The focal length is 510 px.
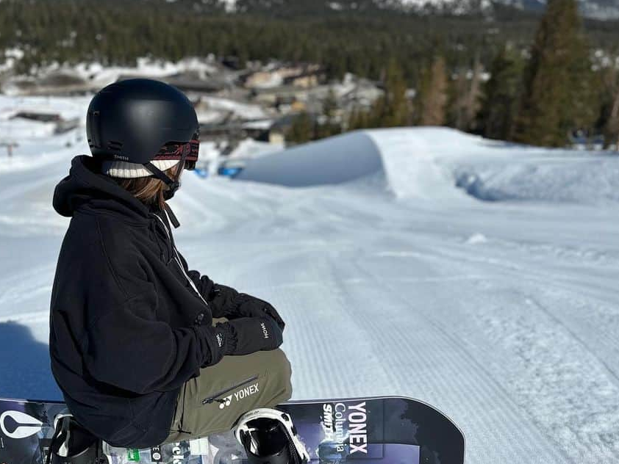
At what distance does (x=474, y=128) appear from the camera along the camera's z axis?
4170 centimetres

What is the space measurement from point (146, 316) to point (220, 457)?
0.83 meters

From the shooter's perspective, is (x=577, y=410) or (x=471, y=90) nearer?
(x=577, y=410)

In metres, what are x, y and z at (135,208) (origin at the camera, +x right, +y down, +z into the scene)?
(-0.59, -0.08, 1.70)

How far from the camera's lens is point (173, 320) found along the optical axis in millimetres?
1886

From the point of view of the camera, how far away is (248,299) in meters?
2.30

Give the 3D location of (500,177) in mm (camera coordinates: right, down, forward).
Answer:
(5260, -1521, 14515)

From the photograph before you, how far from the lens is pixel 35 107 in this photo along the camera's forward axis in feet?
169

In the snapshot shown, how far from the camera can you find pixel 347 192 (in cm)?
1602

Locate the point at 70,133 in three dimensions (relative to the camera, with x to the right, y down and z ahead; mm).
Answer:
(-20137, -8320, 41950)

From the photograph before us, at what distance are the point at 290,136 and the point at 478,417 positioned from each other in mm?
46486

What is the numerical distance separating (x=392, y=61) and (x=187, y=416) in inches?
2261

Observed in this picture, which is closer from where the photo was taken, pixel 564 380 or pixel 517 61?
pixel 564 380

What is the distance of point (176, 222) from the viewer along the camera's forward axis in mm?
2204

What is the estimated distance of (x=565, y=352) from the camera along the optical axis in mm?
3429

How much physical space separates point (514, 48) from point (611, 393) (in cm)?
4044

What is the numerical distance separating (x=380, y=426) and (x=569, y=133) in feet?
132

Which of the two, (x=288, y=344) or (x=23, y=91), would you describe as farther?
(x=23, y=91)

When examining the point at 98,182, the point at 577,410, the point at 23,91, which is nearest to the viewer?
the point at 98,182

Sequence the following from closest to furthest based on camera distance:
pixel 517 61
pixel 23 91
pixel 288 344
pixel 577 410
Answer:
pixel 577 410 < pixel 288 344 < pixel 517 61 < pixel 23 91

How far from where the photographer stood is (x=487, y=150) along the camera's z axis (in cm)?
1896

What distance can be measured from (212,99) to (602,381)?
217ft

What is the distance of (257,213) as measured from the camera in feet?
39.7
